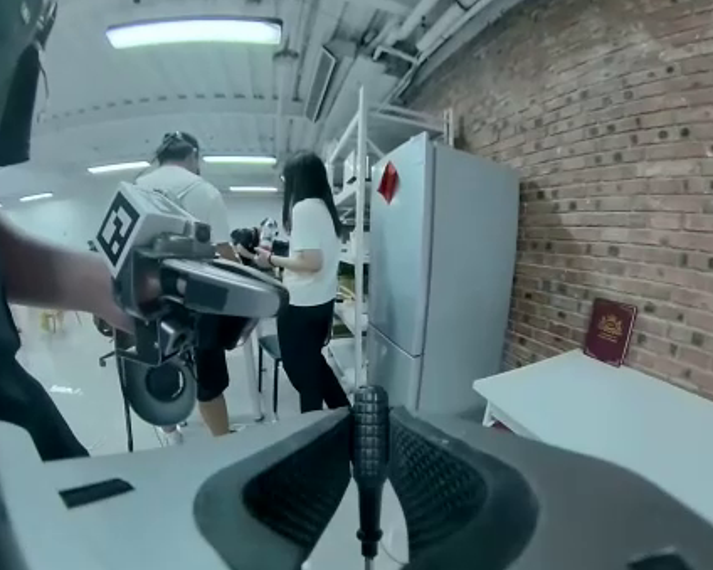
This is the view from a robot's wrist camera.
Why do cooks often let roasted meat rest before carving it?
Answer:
Resting helps the meat keep its juices when it is cut.
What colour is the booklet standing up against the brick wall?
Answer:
Dark red
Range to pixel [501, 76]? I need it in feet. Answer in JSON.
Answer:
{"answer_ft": 3.4}
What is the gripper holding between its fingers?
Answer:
A black-handled screwdriver
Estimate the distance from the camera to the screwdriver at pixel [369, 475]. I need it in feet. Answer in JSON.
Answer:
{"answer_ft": 0.3}
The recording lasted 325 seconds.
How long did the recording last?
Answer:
325 seconds
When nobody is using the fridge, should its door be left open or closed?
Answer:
Closed
